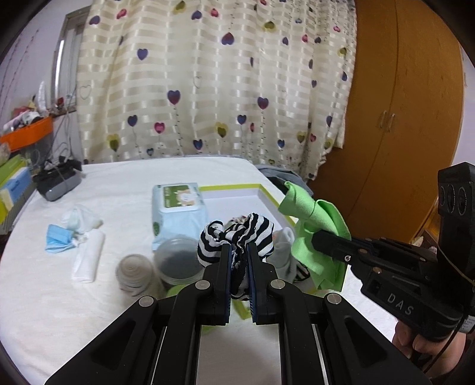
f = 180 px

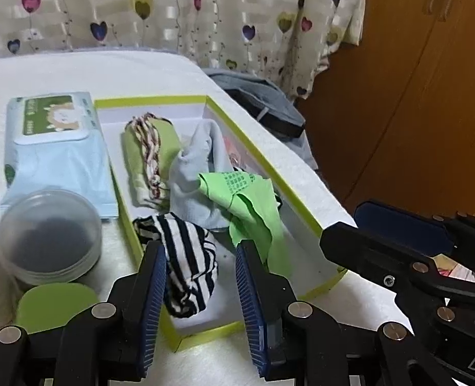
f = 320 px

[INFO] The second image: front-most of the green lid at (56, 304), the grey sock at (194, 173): The green lid.
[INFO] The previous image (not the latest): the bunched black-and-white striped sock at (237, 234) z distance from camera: 116 mm.
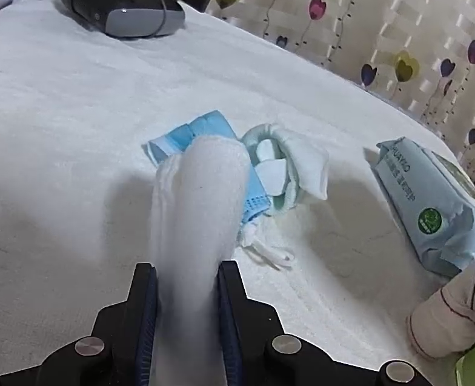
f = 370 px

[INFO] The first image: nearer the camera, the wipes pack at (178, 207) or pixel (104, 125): The wipes pack at (178, 207).
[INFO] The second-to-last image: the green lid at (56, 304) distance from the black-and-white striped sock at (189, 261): 86 mm.
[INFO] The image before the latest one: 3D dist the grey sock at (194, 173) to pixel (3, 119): 274 mm.
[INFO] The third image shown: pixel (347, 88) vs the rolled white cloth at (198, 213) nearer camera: The rolled white cloth at (198, 213).
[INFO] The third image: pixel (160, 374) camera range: 117 mm.
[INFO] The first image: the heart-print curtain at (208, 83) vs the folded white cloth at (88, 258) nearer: The folded white cloth.
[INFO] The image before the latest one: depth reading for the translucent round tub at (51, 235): 165 mm.
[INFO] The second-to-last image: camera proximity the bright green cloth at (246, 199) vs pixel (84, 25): The bright green cloth at (246, 199).
